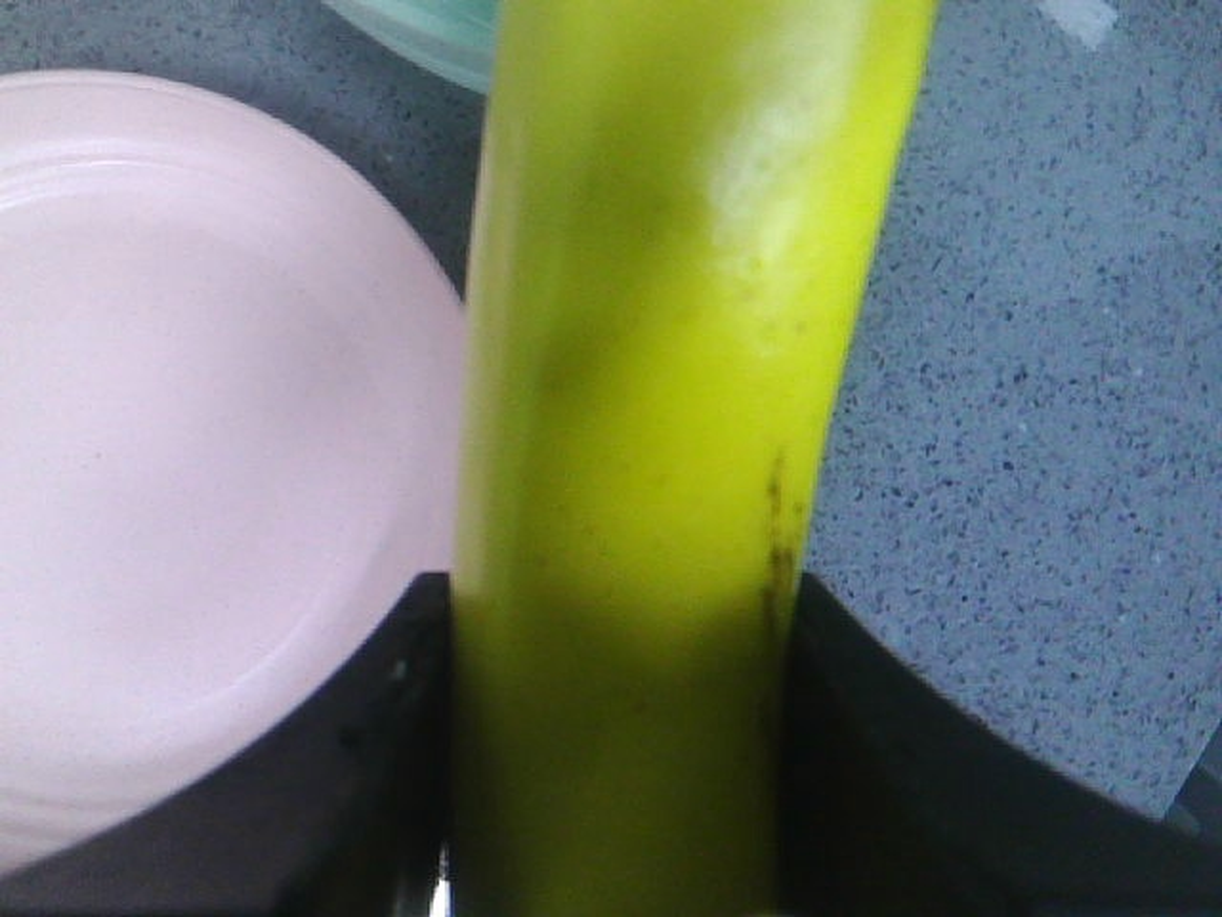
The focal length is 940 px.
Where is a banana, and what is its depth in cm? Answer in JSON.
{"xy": [690, 163], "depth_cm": 8.2}
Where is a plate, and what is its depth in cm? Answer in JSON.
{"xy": [231, 339], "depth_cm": 24.2}
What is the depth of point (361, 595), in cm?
24.2
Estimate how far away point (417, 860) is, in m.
0.080
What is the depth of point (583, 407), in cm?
8.7
